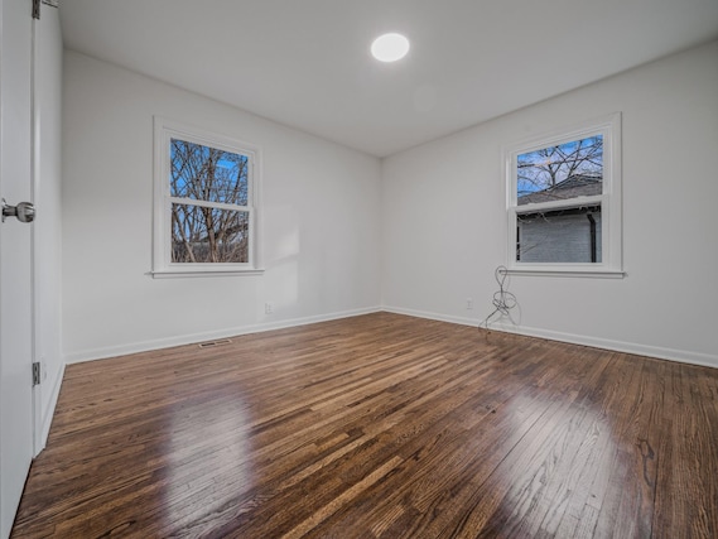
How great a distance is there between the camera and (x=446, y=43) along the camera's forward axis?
8.27 feet

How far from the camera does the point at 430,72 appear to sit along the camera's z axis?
9.49 feet

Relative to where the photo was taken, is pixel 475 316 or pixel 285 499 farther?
pixel 475 316

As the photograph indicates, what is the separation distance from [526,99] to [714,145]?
159 cm

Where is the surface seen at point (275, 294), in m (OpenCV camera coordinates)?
(-1.05, 0.32, 3.85)

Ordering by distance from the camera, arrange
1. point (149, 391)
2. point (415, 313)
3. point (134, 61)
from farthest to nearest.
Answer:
1. point (415, 313)
2. point (134, 61)
3. point (149, 391)

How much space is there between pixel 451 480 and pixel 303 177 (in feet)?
12.3

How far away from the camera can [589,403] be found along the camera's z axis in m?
1.89

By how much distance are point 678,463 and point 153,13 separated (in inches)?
157

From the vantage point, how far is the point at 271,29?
93.5 inches

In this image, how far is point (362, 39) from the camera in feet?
8.14

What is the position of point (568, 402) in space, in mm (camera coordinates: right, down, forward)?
(1277, 810, 1901)

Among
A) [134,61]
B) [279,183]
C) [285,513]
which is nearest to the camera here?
[285,513]

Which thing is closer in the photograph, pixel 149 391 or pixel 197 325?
pixel 149 391

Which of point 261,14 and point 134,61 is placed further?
point 134,61

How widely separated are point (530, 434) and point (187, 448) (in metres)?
1.64

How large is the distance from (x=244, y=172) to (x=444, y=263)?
2.87 meters

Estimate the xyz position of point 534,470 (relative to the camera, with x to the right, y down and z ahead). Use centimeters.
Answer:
(73, 83, 129)

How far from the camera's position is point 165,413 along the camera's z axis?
1.72 metres

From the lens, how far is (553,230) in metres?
3.45

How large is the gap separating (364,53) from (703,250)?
3266mm

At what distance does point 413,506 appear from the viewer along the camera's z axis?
1087 millimetres

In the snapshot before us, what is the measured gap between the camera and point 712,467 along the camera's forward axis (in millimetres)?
1313
